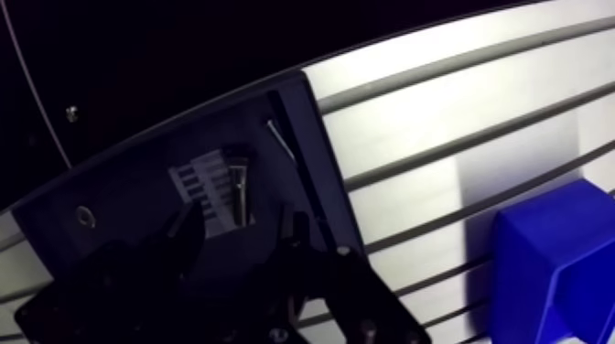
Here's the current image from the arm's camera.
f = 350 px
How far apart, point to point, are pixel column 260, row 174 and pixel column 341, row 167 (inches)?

1.8 inches

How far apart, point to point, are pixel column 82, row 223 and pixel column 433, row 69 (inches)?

9.7 inches

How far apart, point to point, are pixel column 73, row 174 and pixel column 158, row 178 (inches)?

2.2 inches

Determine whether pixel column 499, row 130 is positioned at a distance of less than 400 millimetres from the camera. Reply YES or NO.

YES

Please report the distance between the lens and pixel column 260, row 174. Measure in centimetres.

19.7 centimetres

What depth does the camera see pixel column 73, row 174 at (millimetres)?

179 millimetres

